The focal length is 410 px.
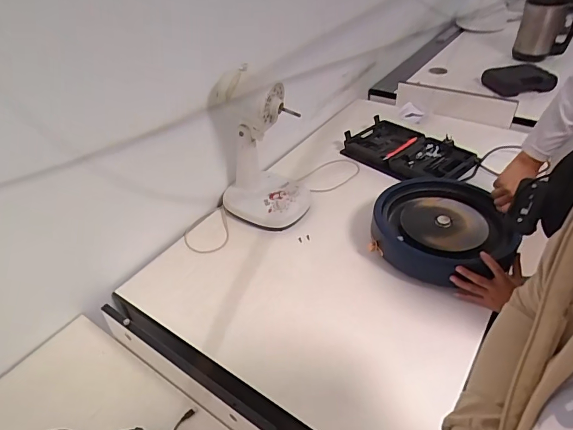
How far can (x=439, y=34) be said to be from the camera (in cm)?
217.8

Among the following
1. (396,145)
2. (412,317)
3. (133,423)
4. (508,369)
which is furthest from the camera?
(396,145)

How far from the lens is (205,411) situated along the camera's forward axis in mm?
708

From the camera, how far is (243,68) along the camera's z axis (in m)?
0.930

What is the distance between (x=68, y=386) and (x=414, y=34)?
2.048 metres

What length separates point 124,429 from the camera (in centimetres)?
66.4

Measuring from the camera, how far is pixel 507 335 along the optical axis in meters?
0.379

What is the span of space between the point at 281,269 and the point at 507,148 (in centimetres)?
85.3

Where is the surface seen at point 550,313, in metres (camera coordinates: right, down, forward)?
(0.156, 0.059, 0.248)

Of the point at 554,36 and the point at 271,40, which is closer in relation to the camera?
the point at 271,40

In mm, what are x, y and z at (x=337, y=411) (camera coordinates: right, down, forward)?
(86, 334, 696)

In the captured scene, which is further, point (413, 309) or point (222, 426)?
point (413, 309)

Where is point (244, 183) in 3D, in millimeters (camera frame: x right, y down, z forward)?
(-120, -89, 1149)

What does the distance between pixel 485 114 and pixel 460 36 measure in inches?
39.71

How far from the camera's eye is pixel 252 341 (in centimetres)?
79.3

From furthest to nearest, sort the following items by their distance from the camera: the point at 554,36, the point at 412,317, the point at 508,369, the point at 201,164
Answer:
1. the point at 554,36
2. the point at 201,164
3. the point at 412,317
4. the point at 508,369

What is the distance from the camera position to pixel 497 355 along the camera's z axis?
1.236ft

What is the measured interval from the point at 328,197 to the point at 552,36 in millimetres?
1350

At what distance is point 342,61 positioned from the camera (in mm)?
1469

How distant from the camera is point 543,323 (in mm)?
253

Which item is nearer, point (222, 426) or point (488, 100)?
point (222, 426)

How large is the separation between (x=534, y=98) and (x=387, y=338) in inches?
52.24

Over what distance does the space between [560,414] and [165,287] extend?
79.1cm
